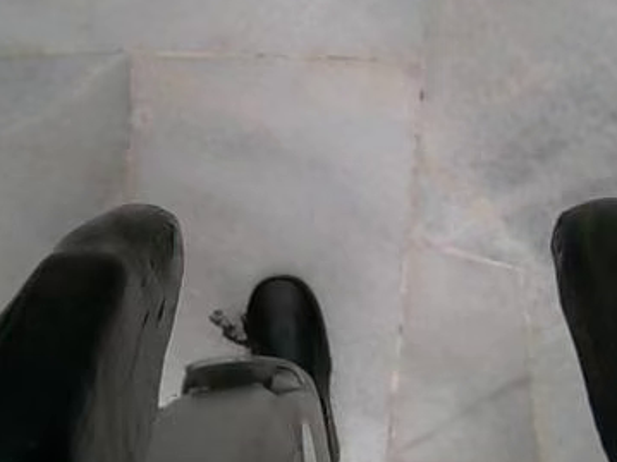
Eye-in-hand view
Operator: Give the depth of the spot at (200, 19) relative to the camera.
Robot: Close to 66.7 centimetres.
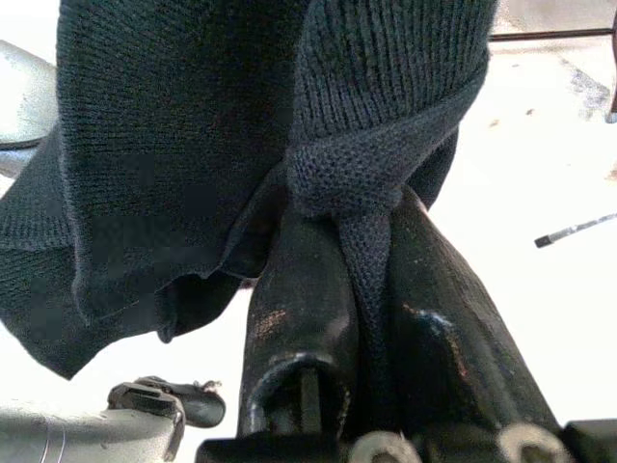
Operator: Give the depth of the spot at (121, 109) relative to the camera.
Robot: Close to 7.3 centimetres.
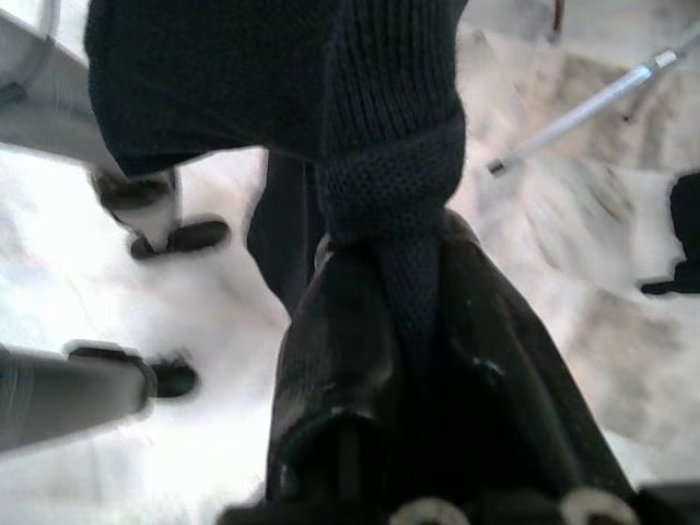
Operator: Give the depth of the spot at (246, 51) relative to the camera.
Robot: Close to 7.8 centimetres.
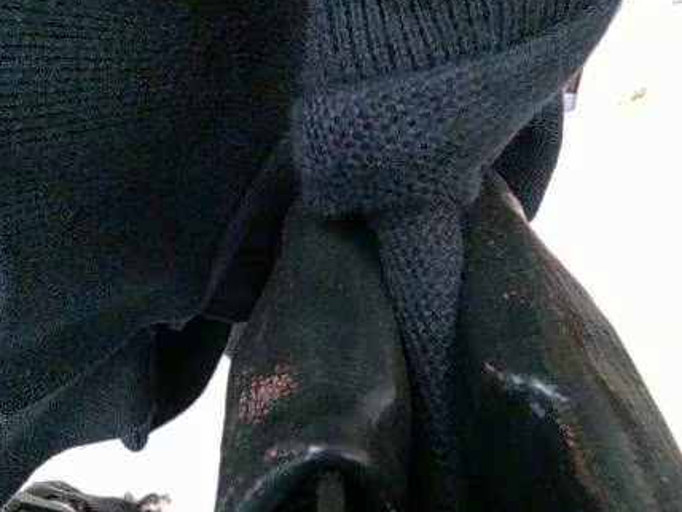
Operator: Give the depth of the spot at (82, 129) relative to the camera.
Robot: Close to 7.8 centimetres.
